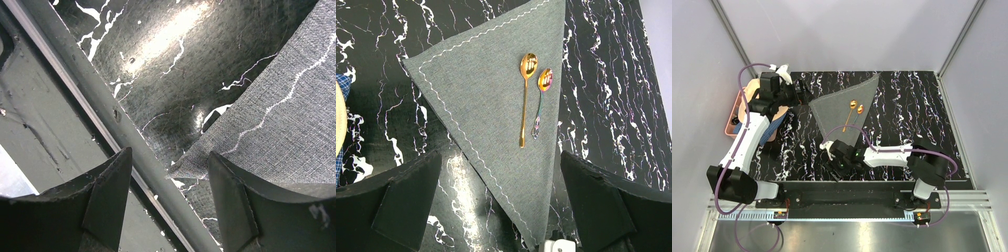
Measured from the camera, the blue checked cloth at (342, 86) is 24 cm away.
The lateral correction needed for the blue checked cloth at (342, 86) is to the left.
